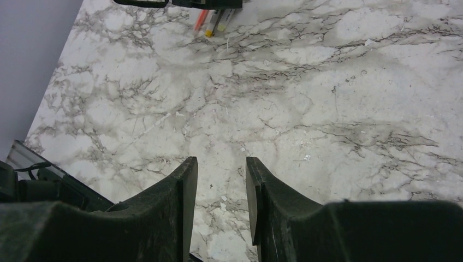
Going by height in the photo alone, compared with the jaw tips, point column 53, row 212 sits lower.
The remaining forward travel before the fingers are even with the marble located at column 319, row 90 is 13.7 centimetres.
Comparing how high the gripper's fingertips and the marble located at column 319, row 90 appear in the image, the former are lower.
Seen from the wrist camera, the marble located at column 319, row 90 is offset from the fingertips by 11.1 centimetres right.
